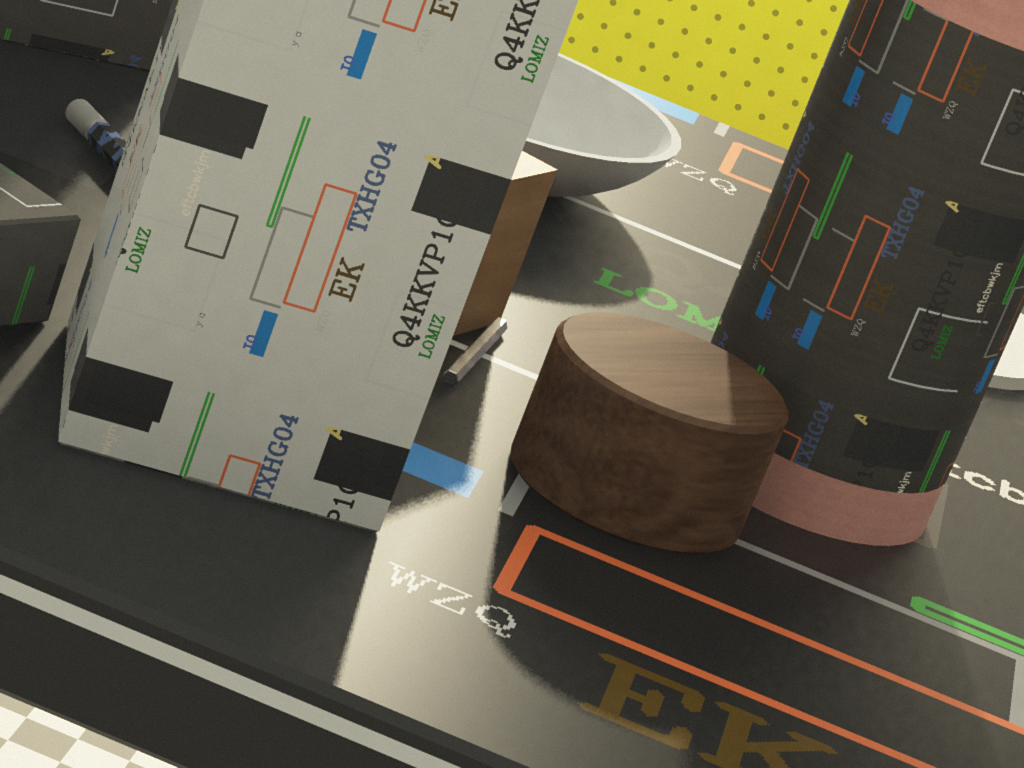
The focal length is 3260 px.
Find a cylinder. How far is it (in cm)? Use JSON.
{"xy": [648, 433], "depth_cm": 73.6}
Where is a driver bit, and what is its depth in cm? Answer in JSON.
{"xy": [474, 352], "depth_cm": 81.3}
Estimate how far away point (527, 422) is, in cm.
76.0
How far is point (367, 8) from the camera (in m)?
0.66
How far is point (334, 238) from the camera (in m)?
0.68
